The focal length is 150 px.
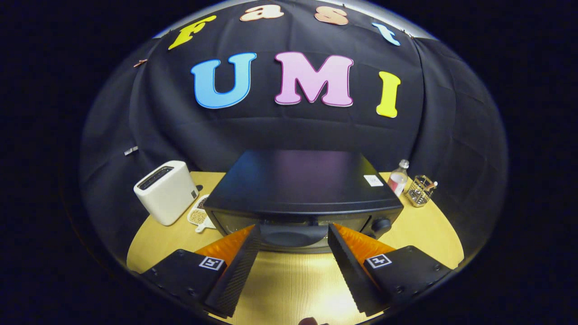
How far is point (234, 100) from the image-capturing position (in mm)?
549

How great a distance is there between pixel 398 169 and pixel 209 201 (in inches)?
19.31

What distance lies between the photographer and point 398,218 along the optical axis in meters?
0.35

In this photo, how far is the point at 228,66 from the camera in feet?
1.49

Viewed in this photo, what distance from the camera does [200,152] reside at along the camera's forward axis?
644 millimetres

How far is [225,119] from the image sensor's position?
0.59m

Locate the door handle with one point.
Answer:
[293, 234]

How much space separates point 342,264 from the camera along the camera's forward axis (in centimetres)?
8.6

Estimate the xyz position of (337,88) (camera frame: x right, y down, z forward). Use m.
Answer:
(0.196, -0.409, 0.546)

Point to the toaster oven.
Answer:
(303, 192)

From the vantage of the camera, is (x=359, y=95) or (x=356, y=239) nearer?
(x=356, y=239)

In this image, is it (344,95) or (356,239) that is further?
(344,95)

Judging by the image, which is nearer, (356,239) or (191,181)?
(356,239)

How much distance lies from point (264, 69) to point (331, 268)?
797 millimetres

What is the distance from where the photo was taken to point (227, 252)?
8.3 centimetres

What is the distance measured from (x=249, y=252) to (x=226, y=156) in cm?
66.8

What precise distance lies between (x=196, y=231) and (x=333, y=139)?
26.80 inches

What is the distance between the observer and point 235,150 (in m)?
0.67

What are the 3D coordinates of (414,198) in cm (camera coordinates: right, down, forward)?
(43.6, 12.3, 38.7)
